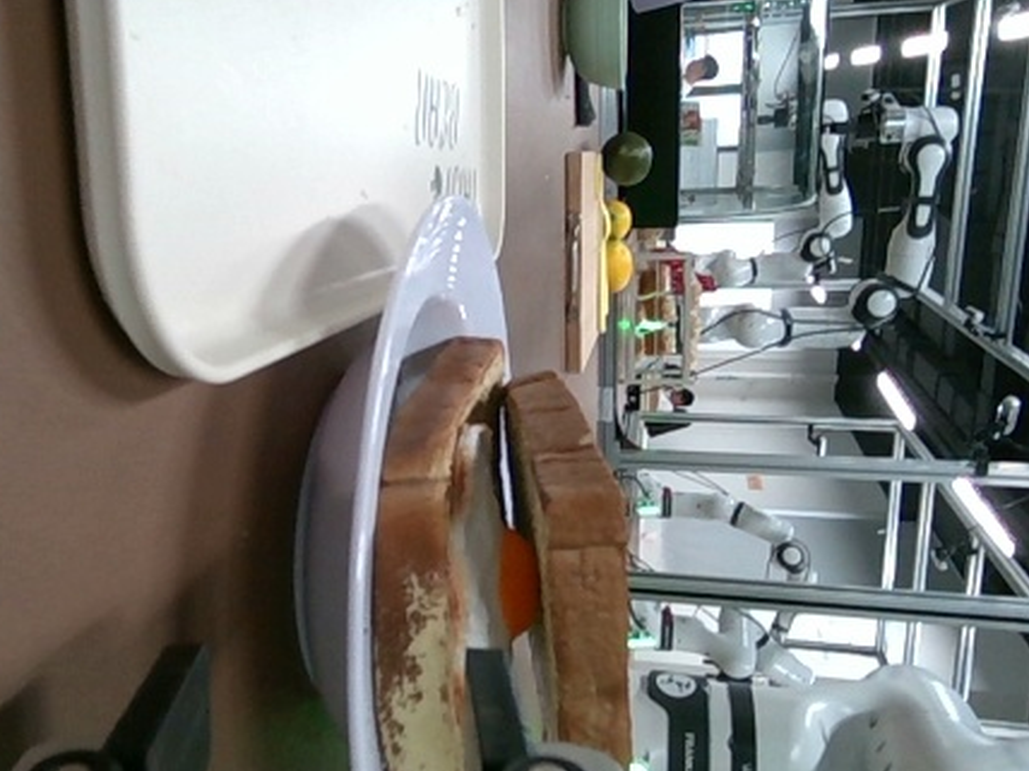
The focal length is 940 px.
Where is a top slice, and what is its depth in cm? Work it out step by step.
Position in the image: (580, 587)
Opposite edges: (540, 574), (626, 563)
Apparent size = sqrt((626 - 540)^2 + (574 - 563)^2) = 87 px
Real size ≈ 2.0 cm
Depth = focal length * real size / apparent size = 940 * 2.0 / 87 = 21.6 cm
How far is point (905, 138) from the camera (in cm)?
242.2
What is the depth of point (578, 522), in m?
0.21
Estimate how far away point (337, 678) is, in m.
0.24
